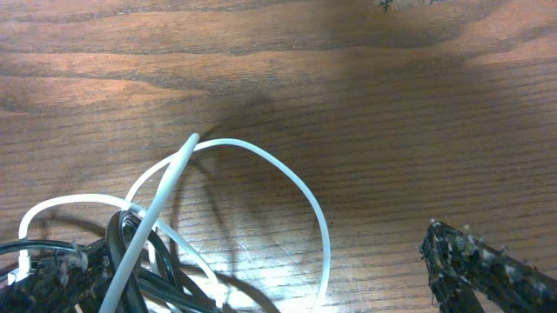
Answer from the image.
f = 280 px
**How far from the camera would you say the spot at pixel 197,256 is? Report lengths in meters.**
0.145 m or so.

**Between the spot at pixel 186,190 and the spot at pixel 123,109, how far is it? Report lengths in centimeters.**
They're about 5.8 cm apart.

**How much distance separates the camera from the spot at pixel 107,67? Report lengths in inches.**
Maybe 6.2 in.

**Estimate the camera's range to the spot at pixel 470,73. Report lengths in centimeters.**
Its depth is about 14.9 cm.

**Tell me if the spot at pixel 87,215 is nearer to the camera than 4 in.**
No

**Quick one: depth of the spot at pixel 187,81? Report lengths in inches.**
Roughly 6.1 in.

